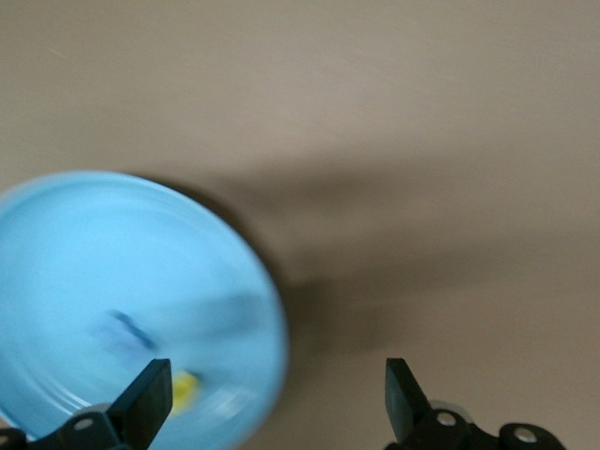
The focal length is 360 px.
the blue plate at (57, 234) distance from viewpoint	218 millimetres
measured distance the point at (368, 367) to the yellow letter at (185, 390)	121 millimetres
the blue letter at (138, 334) camera distance	232 millimetres
camera range to the point at (331, 367)	241 millimetres
lens-to-yellow letter at (185, 390) distance	236 millimetres
the point at (252, 232) range from camera	220 millimetres
viewer distance to the point at (368, 367)	241 millimetres
